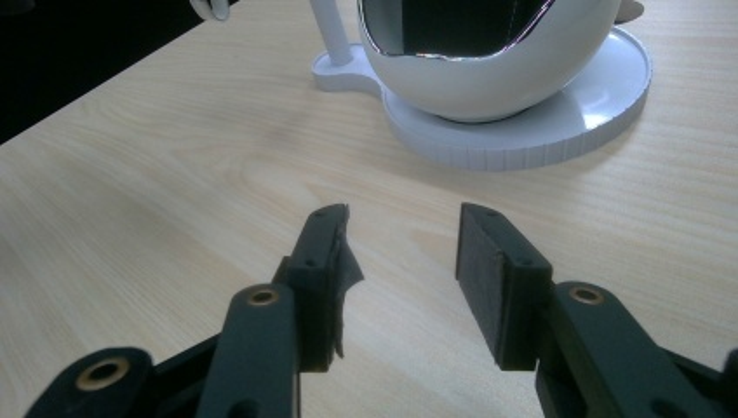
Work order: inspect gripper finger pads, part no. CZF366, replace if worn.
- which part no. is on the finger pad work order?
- The part number on the work order is CZF366.
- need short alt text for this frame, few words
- Open black gripper facing a rounded white object
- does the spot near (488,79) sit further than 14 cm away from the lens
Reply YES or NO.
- YES.
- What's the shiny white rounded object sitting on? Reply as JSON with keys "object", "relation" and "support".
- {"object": "shiny white rounded object", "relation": "on", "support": "pale grey tray-like base"}
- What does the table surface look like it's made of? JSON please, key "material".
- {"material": "light wood or wood-grain laminate"}
